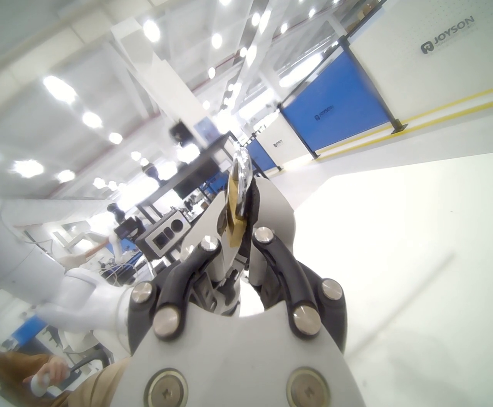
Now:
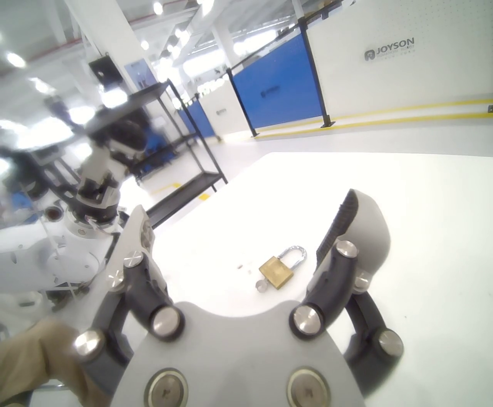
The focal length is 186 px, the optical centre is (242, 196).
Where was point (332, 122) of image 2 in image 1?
[404, 126]
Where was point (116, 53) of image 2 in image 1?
[186, 118]
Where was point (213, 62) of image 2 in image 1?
[264, 101]
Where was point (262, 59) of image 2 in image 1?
[312, 84]
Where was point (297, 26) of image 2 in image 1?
[340, 43]
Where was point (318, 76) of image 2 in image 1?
[374, 83]
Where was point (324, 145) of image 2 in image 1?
[399, 152]
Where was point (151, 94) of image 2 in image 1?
[216, 145]
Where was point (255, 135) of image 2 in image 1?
[317, 157]
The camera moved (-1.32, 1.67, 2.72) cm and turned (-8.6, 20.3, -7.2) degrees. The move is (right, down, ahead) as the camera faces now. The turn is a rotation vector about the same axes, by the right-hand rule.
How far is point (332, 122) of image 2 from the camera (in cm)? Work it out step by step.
Same point in image 1: (404, 126)
Lens distortion: too large to triangulate
Depth by eye ≈ 226.1 cm
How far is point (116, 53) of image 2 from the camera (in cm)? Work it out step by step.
Same point in image 1: (186, 118)
Lens distortion: too large to triangulate
Depth by eye ≈ 173.0 cm
